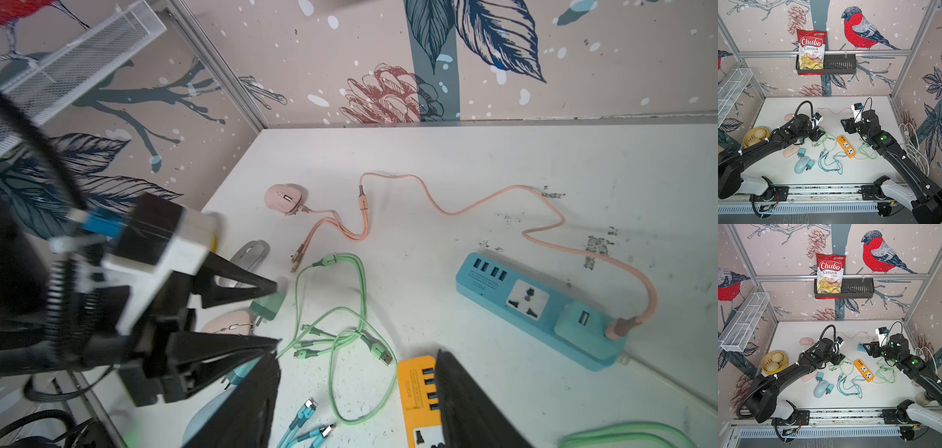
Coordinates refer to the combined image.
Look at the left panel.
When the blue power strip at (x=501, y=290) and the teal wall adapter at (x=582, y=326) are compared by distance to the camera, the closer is the teal wall adapter.
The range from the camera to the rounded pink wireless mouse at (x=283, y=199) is 54.1 cm.
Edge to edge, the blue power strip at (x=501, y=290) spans 5.5 cm.
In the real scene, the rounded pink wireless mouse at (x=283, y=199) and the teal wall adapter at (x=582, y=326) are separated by 49.6 cm, point to point.
